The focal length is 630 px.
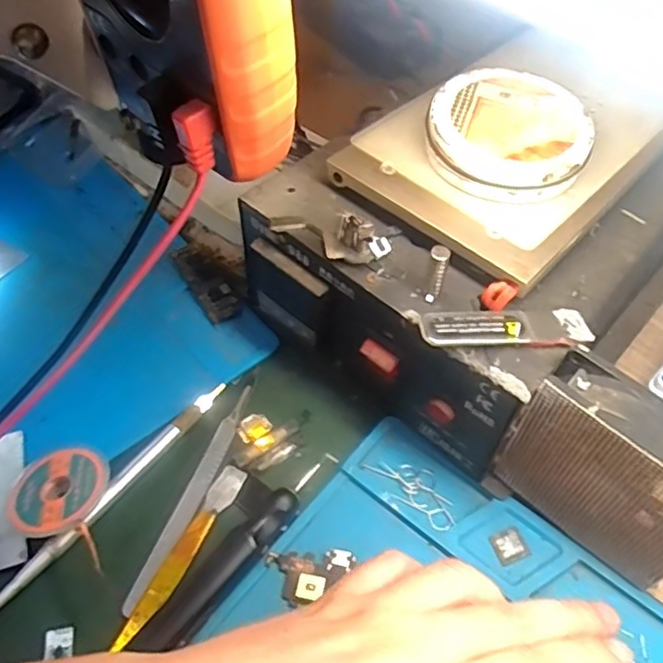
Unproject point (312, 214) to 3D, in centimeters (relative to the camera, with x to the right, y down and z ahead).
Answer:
(-0.9, -5.5, 29.4)

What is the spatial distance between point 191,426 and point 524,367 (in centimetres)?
16.9

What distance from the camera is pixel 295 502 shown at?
0.968 ft

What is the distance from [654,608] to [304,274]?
0.690 feet

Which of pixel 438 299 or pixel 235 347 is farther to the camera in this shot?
pixel 235 347

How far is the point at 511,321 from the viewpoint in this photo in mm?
256

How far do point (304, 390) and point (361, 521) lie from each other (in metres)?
0.078

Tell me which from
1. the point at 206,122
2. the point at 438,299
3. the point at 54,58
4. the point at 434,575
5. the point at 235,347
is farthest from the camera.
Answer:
the point at 235,347

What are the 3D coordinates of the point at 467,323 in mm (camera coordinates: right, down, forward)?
(56, -3, 255)

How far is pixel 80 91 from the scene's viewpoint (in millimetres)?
325

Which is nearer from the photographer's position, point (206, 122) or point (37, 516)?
point (206, 122)

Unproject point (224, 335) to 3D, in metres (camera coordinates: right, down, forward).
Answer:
(-0.060, 0.002, 0.361)

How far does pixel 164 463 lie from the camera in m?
0.313

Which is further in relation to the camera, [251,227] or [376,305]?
[251,227]

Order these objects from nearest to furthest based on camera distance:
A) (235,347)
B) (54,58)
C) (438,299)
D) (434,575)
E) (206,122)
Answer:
(206,122) < (434,575) < (438,299) < (54,58) < (235,347)

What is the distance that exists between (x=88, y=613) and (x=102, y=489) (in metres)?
0.051

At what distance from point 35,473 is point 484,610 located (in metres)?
0.205

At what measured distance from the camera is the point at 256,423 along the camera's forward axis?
12.93 inches

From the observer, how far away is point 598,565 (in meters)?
0.281

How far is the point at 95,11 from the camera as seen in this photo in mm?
221

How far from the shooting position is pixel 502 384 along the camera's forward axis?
0.798 feet

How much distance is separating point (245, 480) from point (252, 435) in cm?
2.4

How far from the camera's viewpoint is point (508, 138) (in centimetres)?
27.2
